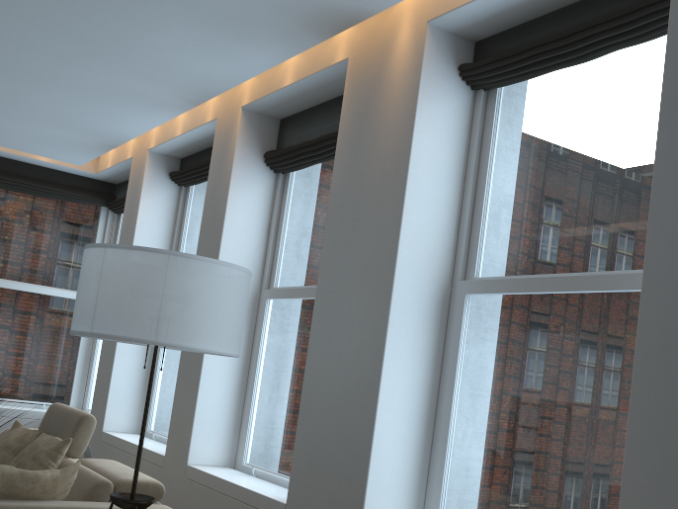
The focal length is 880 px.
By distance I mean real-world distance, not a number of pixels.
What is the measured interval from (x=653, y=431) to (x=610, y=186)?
3.84 ft

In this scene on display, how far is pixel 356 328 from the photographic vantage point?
4.09 meters

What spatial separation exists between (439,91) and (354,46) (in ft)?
2.45

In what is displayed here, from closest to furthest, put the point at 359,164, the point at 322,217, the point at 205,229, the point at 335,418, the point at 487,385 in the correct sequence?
the point at 487,385 < the point at 335,418 < the point at 359,164 < the point at 322,217 < the point at 205,229

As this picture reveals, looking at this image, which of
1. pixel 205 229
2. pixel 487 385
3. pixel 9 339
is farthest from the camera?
pixel 9 339

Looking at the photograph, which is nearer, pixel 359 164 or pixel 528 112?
pixel 528 112

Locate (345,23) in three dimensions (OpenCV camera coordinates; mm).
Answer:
(33, -1097, 4231)

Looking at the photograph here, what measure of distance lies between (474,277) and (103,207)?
596cm

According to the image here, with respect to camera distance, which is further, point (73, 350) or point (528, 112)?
point (73, 350)

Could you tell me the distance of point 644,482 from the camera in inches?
99.8

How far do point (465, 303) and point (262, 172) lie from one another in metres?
2.33

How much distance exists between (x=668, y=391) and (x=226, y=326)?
1.76 metres

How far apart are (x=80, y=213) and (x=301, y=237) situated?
4178mm

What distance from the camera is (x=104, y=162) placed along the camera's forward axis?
28.0 ft

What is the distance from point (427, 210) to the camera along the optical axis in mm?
4017

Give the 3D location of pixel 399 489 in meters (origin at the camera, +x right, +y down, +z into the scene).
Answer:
(0.27, 1.05, 3.86)

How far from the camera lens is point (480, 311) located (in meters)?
3.86

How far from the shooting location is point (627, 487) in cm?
259

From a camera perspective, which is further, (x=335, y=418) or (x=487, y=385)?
(x=335, y=418)

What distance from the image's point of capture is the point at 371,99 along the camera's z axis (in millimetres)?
4384

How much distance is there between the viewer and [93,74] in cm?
561

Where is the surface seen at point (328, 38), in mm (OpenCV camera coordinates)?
(-49, -1077, 4441)

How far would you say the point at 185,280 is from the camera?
3.44 m
